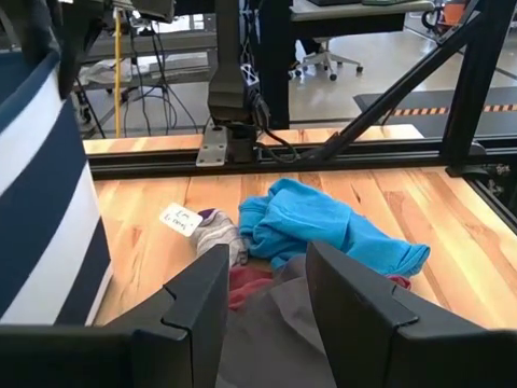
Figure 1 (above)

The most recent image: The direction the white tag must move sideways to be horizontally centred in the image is right.
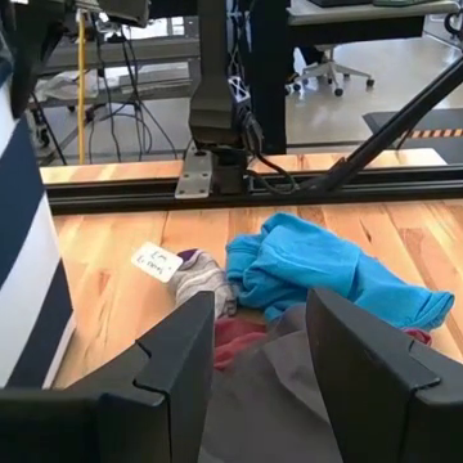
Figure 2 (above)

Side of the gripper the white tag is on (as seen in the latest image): left
